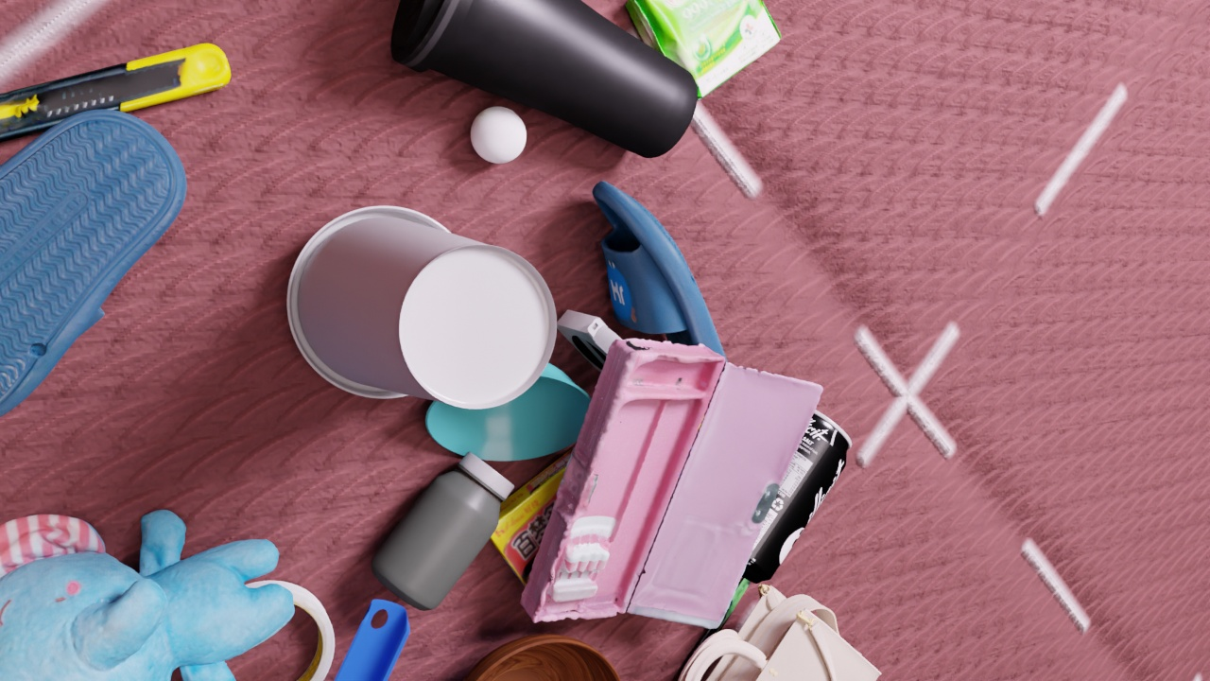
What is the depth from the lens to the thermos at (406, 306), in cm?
52.3
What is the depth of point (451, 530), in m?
0.601
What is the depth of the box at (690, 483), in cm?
65.9
